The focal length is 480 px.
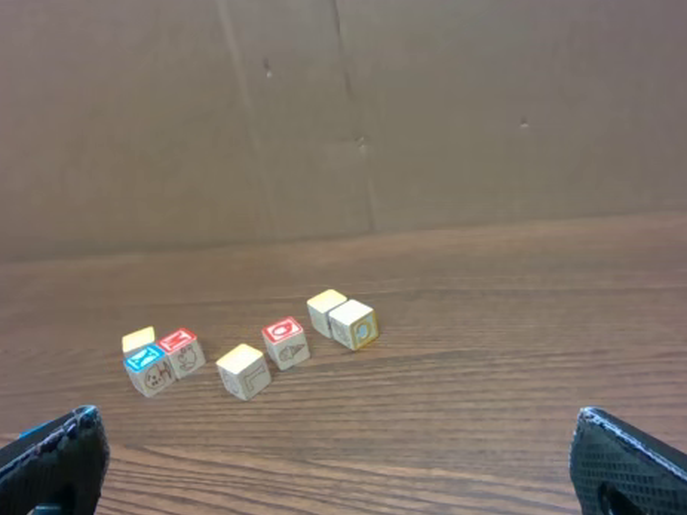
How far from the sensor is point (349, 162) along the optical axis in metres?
0.621

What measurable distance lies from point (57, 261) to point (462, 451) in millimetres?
772

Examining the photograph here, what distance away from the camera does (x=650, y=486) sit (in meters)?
0.073

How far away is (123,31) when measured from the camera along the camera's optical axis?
619mm

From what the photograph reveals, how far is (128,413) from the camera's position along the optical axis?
1.346ft

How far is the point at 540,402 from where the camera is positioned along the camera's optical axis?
1.096 ft

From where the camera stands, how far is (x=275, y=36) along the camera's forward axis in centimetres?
57.3

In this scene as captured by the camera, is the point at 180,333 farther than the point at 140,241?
No

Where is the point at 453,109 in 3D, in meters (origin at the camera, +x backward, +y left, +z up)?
(-0.558, -0.127, 0.172)

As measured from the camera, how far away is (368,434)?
339 mm

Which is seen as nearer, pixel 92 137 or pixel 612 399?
pixel 612 399

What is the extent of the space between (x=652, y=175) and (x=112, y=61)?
0.688 m

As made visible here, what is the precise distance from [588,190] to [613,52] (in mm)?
149

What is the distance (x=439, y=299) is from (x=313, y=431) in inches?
7.53

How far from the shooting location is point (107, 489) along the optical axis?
33.8 centimetres

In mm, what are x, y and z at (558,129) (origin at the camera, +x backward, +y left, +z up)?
(-539, -240, 143)

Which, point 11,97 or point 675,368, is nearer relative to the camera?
point 675,368

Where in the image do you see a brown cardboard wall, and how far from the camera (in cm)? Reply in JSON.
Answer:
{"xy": [340, 113], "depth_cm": 59.6}
